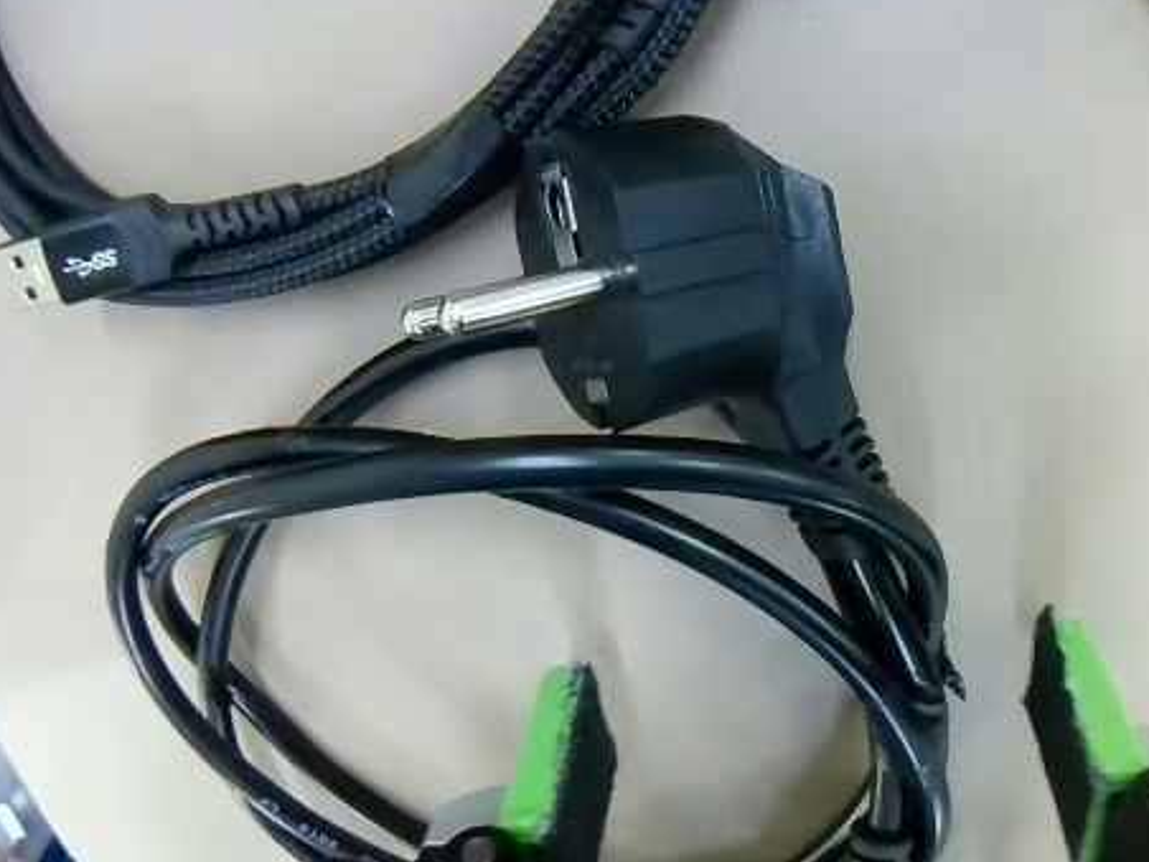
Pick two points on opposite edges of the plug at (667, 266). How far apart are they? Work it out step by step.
Actual size ≈ 3.8 cm
Opposite edges: (637, 424), (697, 117)
Size in the image = √((697 - 637)² + (424 - 117)²) = 313 px
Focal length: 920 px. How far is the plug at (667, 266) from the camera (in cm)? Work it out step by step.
Distance = focal length × actual size / size in the image = 920 × 3.8 / 313 = 11.2 cm
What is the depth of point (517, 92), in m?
0.114
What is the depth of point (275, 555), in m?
0.168
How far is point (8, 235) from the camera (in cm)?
13.1
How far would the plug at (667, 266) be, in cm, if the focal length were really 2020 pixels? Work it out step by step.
Distance = focal length × actual size / size in the image = 2020 × 3.8 / 313 = 24.5 cm
